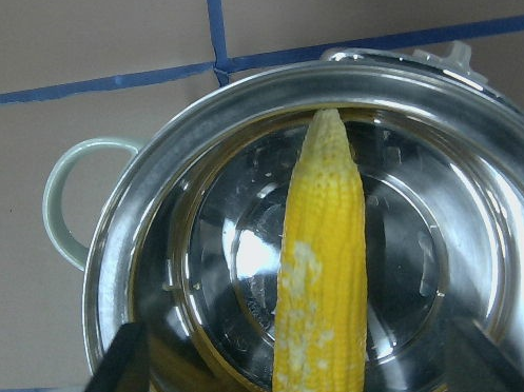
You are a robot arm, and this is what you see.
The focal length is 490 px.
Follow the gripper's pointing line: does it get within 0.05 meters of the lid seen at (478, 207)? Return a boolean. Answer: False
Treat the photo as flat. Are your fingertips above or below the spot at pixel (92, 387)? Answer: Above.
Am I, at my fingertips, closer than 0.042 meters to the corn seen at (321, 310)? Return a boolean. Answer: False
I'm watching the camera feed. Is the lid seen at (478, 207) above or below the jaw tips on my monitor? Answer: Above.
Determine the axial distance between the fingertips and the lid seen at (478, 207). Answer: 4.2 inches.
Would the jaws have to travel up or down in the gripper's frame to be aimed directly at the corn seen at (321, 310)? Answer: Down.
